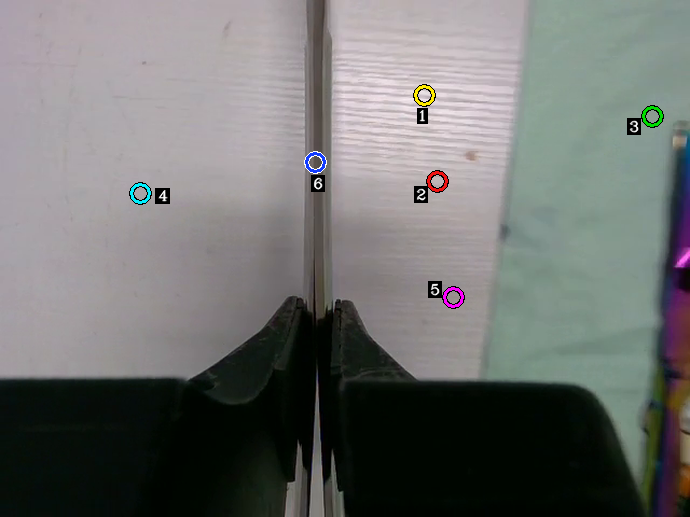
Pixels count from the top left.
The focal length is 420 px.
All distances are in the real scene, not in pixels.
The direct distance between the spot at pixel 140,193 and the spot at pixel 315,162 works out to 0.08 m.
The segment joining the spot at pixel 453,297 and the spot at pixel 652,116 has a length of 0.11 m.
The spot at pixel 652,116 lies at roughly 0.17 m from the camera.
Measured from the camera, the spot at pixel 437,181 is 0.18 m away.
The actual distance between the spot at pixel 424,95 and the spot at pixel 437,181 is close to 0.04 m.
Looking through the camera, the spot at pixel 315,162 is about 0.18 m away.
